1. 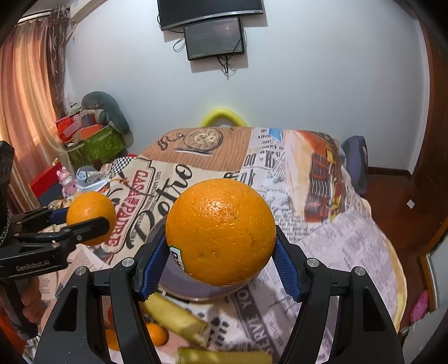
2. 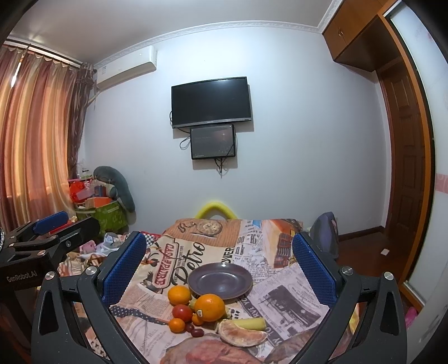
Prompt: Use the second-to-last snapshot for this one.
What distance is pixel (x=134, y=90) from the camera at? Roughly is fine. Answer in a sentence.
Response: The camera sees pixel (x=134, y=90) at a depth of 48 in.

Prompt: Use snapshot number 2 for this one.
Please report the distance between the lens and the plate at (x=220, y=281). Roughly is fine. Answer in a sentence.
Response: The camera sees the plate at (x=220, y=281) at a depth of 19 in.

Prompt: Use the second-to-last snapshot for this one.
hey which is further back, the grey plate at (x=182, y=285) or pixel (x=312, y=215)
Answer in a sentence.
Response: Of the two, the grey plate at (x=182, y=285) and pixel (x=312, y=215), the farther is pixel (x=312, y=215).

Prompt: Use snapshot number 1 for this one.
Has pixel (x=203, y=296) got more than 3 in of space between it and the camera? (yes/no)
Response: yes

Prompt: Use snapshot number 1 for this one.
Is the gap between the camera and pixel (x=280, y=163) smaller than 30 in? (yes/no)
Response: yes

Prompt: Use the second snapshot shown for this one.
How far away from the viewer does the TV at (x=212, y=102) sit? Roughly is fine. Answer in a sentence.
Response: Relative to the camera, the TV at (x=212, y=102) sits at a depth of 56 in.

